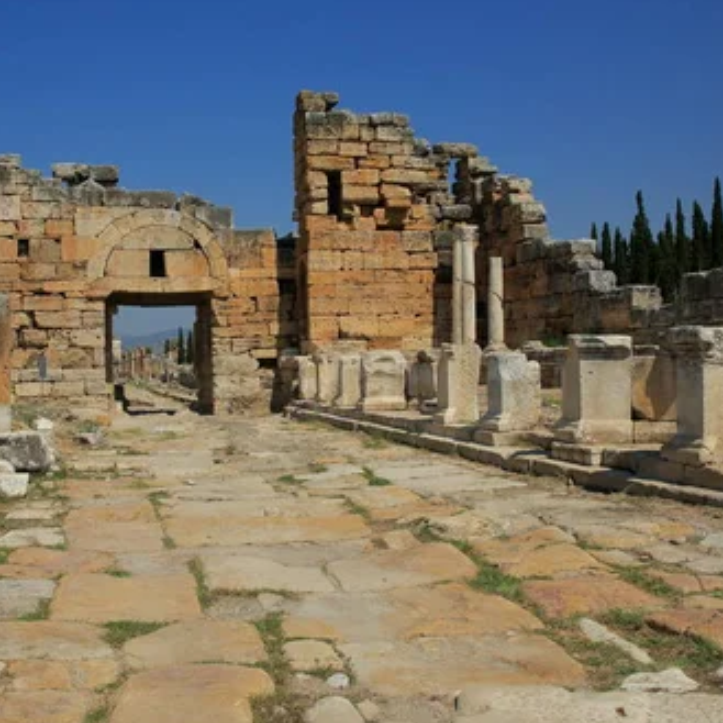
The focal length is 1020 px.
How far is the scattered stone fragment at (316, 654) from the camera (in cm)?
383.4
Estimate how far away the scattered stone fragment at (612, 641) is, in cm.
394.7
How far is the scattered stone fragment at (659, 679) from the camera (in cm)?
341.6
